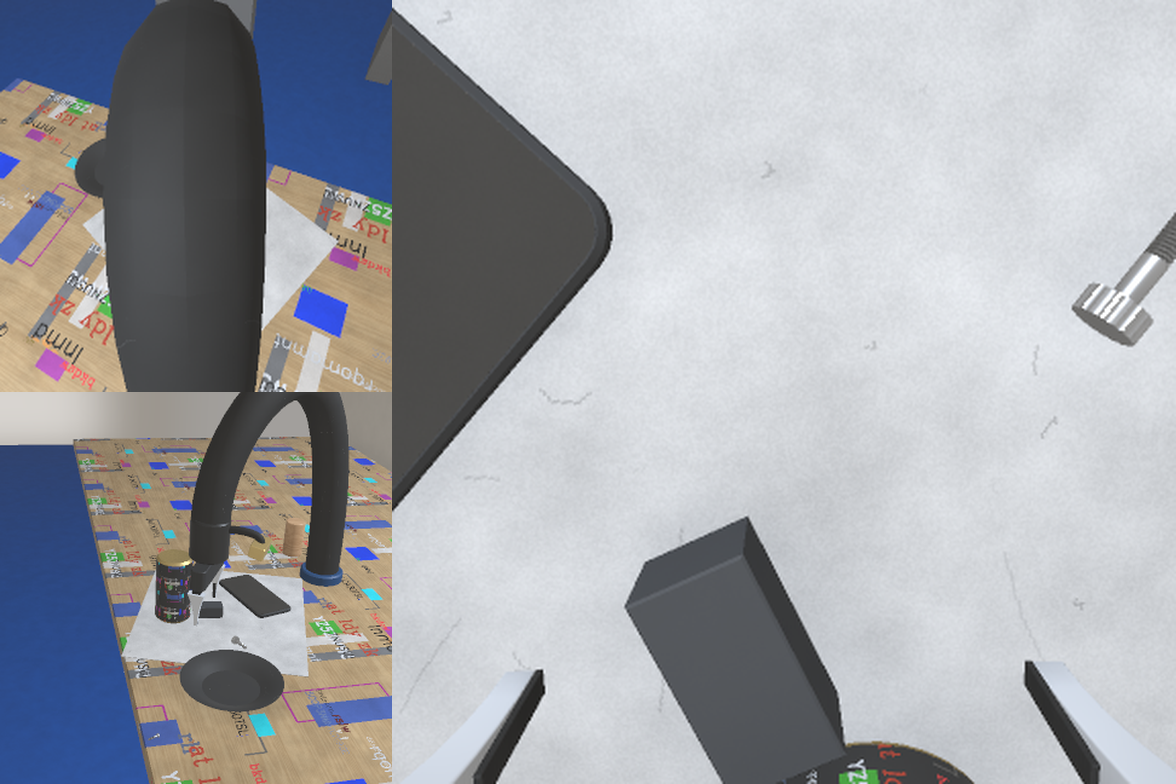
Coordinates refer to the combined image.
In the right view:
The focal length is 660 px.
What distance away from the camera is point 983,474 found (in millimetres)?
150

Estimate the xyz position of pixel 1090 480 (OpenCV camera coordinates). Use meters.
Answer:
(0.070, 0.020, 0.150)

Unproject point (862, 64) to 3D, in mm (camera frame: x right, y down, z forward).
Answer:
(16, -67, 134)

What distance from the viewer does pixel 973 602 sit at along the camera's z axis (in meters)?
0.156

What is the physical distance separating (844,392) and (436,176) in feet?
0.311

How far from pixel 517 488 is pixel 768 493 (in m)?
0.058

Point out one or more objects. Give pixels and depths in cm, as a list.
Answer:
- block (737, 658): 13.4 cm
- bolt (1121, 301): 13.0 cm

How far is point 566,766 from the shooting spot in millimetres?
163

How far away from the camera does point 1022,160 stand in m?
0.138

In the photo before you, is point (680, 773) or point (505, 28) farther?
point (680, 773)

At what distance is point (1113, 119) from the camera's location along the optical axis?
136 millimetres

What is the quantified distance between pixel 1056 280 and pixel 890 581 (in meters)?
0.077

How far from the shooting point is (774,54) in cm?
13.4

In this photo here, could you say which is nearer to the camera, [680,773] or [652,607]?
[652,607]

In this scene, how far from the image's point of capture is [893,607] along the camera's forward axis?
156 mm

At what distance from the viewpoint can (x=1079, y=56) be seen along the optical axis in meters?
0.134

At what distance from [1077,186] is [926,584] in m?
0.094
